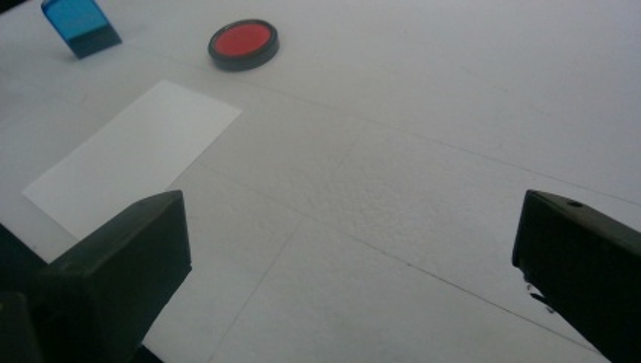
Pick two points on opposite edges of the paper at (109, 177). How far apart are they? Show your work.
Actual size ≈ 14.7 cm
Edge pixels: (56, 220), (209, 98)
Size in pixels = sqrt((209 - 56)^2 + (220 - 98)^2) = 196 px
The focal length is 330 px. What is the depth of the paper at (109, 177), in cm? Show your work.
Distance from the camera = focal length * actual size / size in pixels = 330 * 14.7 / 196 = 24.8 cm
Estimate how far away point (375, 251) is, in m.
0.19
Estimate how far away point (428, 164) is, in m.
0.22
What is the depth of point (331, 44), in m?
0.31
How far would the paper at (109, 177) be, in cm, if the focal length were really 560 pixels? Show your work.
Distance from the camera = focal length * actual size / size in pixels = 560 * 14.7 / 196 = 42.0 cm
